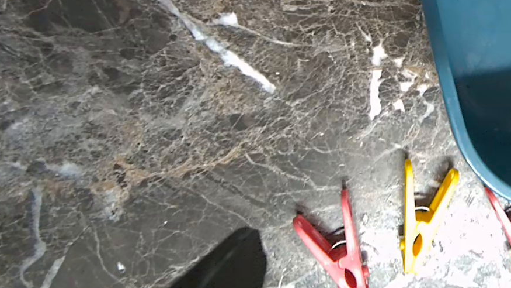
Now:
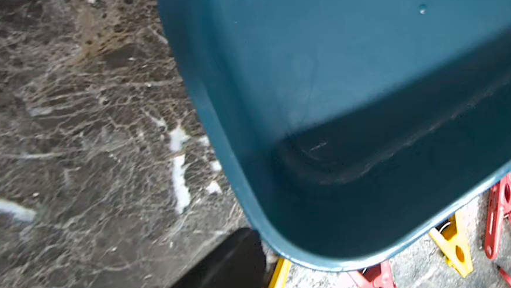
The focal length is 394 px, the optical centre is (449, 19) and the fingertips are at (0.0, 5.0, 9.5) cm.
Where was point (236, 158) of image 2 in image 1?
[450, 74]
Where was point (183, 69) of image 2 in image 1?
out of view
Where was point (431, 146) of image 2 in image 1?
out of view
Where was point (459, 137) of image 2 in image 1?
out of view
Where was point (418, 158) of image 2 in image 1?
out of view
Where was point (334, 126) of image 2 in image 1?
[503, 77]
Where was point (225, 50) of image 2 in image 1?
out of view
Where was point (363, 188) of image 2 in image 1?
out of view
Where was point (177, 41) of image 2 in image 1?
out of view
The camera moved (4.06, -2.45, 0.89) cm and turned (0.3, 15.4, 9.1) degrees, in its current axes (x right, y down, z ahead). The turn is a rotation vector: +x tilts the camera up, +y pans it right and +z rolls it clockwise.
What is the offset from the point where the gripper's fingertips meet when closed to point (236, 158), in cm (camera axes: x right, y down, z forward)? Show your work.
Same point in image 1: (450, 74)
Lens distortion: small
Corrected for the turn = (450, 74) rotated by (-0.3, -15.4, -9.1) degrees = (351, 86)
Parallax in x = 351 - 236 = 115 px
Pixels from centre = 351 - 449 = -98 px
Depth = (focal length × move right - pixels from centre × move ahead) / parallax = (394 × 4.06 - (-98) × 0.89) / 115 = (1599.64 - (-87.22)) / 115 = 1686.86 / 115 = 14.7 cm
Right of the camera ≈ -7.9 cm
Down from the camera ≈ 4.9 cm
Offset = (right, down, depth) - fingertips = (-7.9, 4.9, 14.7) - (0.0, 5.0, 9.5) = (-7.9, -0.1, 5.2) cm
Is that point where the fingertips would close? no
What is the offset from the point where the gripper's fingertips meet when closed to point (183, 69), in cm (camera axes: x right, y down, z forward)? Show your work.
Same point in image 1: out of view, so can't triangulate
Depth by eye ≈ 14.1 cm
Right of the camera = (x - centre x) × depth / focal length = (183 - 449) × 14.1 / 394 = -9.5 cm
Down from the camera = (y - centre y) × depth / focal length = (69 - 19) × 14.1 / 394 = 1.8 cm
Offset = (right, down, depth) - fingertips = (-9.5, 1.8, 14.1) - (0.0, 5.0, 9.5) = (-9.5, -3.2, 4.6) cm
Is that point where the fingertips would close? no
